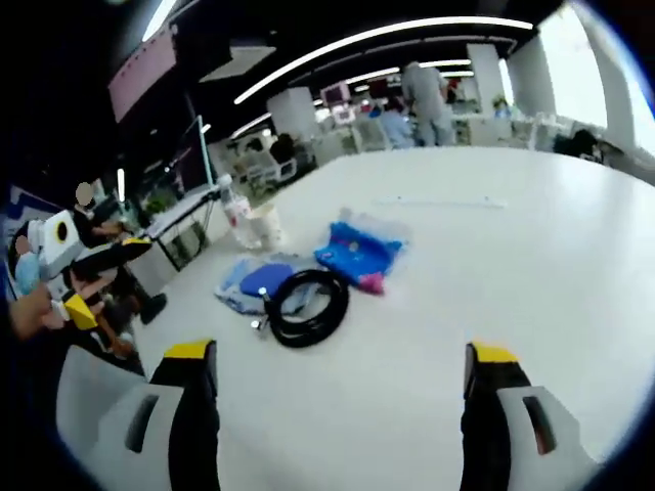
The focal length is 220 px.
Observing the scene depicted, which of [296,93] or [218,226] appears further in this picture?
[296,93]

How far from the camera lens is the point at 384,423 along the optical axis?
134 millimetres

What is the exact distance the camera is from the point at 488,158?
22.64 inches

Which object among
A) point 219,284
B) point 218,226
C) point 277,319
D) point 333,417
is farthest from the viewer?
point 218,226

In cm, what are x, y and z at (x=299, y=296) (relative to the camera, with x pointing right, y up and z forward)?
(-5.0, -6.1, 27.7)

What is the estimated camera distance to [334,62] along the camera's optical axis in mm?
4013

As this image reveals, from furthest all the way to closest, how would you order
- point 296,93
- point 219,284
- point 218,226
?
point 296,93 → point 218,226 → point 219,284

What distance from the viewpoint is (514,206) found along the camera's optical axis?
0.32 meters

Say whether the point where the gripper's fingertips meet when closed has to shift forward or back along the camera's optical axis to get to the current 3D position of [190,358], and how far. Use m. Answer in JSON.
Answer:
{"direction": "back", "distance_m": 0.061}

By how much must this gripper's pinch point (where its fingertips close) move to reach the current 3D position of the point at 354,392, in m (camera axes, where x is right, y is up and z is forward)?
(0.004, -0.075, 0.039)

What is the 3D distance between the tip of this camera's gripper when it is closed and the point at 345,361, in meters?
0.09

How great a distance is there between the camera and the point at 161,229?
0.45 metres

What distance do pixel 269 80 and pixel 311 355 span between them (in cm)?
547.2

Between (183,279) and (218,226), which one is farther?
(218,226)

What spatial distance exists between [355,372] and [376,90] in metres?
3.53

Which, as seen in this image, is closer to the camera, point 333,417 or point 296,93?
point 333,417

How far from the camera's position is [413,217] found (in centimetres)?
38.6

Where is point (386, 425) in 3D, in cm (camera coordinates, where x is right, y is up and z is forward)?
(4.0, -14.5, 13.2)

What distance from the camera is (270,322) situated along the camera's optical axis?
249mm

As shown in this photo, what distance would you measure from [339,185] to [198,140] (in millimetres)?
489

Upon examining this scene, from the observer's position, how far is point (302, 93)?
4.77m

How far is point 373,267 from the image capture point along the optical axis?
27.8 centimetres

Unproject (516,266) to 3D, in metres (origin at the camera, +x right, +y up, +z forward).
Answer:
(0.236, -0.022, 0.214)

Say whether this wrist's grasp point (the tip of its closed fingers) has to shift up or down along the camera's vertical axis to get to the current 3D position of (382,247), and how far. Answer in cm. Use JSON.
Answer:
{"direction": "up", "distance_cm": 5.9}

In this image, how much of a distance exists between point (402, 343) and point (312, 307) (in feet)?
0.41

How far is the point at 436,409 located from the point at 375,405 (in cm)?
5.4

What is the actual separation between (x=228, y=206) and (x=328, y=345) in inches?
14.01
